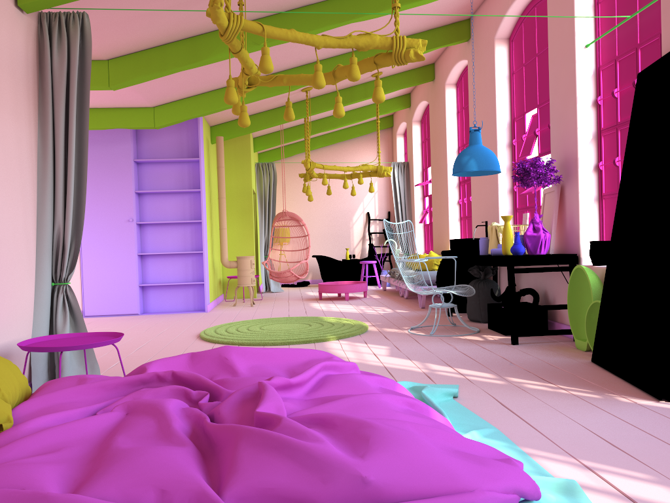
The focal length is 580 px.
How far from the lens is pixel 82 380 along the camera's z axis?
8.55ft

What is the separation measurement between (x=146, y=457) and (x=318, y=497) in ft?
1.58

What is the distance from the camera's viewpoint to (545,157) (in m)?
15.5

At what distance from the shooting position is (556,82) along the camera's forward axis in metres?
5.74

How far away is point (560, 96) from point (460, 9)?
2.76 meters

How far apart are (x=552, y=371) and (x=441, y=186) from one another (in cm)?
626

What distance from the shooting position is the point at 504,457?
2104 millimetres

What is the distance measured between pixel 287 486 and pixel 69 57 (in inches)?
157

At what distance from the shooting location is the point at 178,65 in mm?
5981

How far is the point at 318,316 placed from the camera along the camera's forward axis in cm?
794

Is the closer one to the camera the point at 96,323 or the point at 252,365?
the point at 252,365

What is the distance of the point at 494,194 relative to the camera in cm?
754

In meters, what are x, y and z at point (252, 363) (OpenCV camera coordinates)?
(-0.40, 0.51, 2.78)

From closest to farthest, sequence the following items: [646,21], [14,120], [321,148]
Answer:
[14,120] < [646,21] < [321,148]

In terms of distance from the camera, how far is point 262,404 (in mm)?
1887

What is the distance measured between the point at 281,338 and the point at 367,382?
3.20 metres

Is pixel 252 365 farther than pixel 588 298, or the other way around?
pixel 588 298

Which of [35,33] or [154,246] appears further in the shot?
[154,246]

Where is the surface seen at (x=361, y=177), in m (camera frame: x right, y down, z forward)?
(0.45, -1.37, 9.84)

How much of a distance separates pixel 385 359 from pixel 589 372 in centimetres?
157

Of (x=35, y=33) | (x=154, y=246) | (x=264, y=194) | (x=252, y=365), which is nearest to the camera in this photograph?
(x=252, y=365)

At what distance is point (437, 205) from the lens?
1044cm

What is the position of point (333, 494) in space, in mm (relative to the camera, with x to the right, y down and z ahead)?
(-4, 620, 1525)
